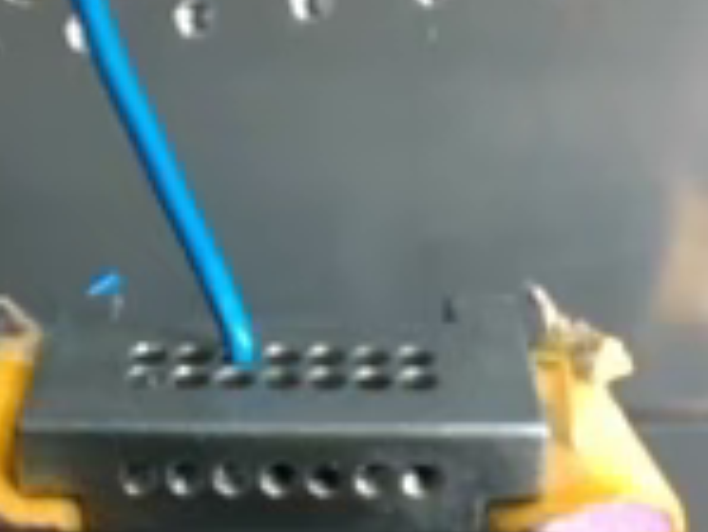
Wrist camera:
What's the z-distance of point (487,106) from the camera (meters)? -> 0.223 meters
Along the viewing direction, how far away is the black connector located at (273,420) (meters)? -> 0.114 meters
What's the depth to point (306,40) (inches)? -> 9.0 inches
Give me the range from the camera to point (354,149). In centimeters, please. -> 22.9 centimeters
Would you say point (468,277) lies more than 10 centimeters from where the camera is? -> yes
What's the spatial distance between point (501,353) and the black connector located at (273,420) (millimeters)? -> 22 millimeters
